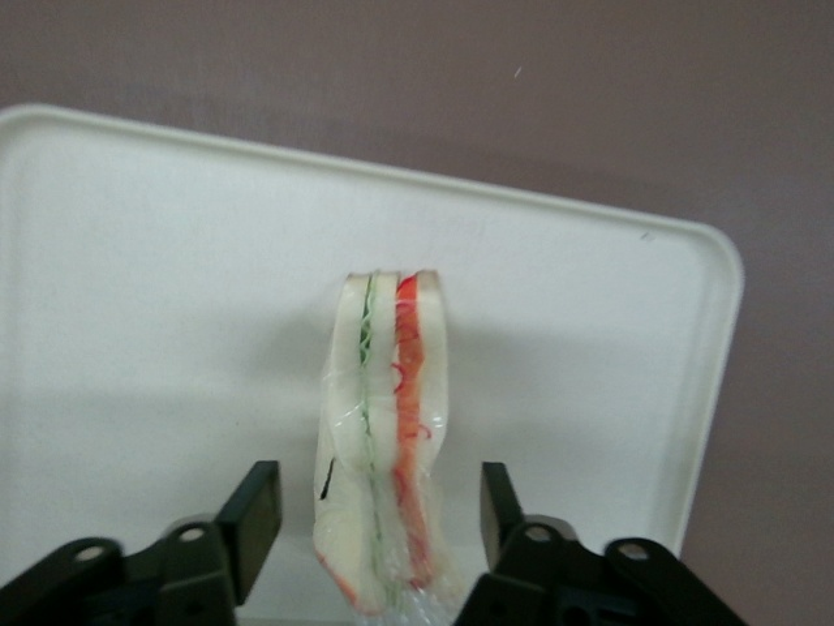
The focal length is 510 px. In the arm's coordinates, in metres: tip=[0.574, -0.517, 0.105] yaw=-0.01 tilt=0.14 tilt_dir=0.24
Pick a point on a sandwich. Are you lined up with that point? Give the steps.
Sandwich: pixel (386, 445)
Where the gripper would land: (376, 439)
Error right in the picture: about 0.004 m
Error up in the picture: about -0.003 m
Picture right, in the arm's axes = (cos(yaw), sin(yaw)) = (cos(-0.01), sin(-0.01)) = (1.000, -0.010)
Picture up, in the arm's axes = (-sin(yaw), cos(yaw)) = (0.010, 1.000)
Move = error right * picture right + error up * picture up = 0.004 * (1.000, -0.010) + (-0.003) * (0.010, 1.000) = (0.004, -0.003) m
Goal = tip + move = (0.574, -0.517) + (0.004, -0.003) = (0.578, -0.520) m
Length of the move = sqrt(0.004^2 + (-0.003)^2) = 0.005 m
Lined up (within 0.02 m)? 0.005 < 0.02, so yes
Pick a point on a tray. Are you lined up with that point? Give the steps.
Tray: pixel (157, 261)
Where the gripper would land: (376, 439)
Error right in the picture: about -0.099 m
Error up in the picture: about 0.071 m
Picture right, in the arm's axes = (cos(yaw), sin(yaw)) = (cos(-0.01), sin(-0.01)) = (1.000, -0.010)
Picture up, in the arm's axes = (-sin(yaw), cos(yaw)) = (0.010, 1.000)
Move = error right * picture right + error up * picture up = -0.099 * (1.000, -0.010) + 0.071 * (0.010, 1.000) = (-0.098, 0.072) m
Goal = tip + move = (0.574, -0.517) + (-0.098, 0.072) = (0.476, -0.445) m
Length of the move = sqrt((-0.098)^2 + 0.072^2) = 0.122 m
Lined up (within 0.02 m)? 0.122 >= 0.02, so no
